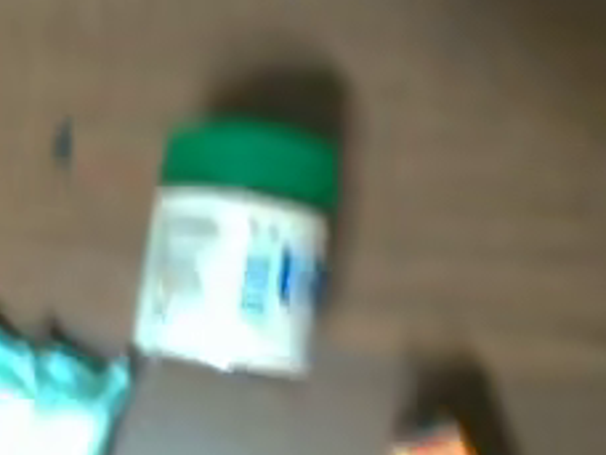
- Give the depth of the point at (163, 315) relative to the camera.
- 29.8 cm.
- Give the depth of the point at (33, 437) relative to the camera.
- 32.9 cm.
- Give the depth of the point at (389, 214) relative to the camera.
- 36.0 cm.
- Give the depth of the point at (78, 83) relative to the camera.
- 36.8 cm.
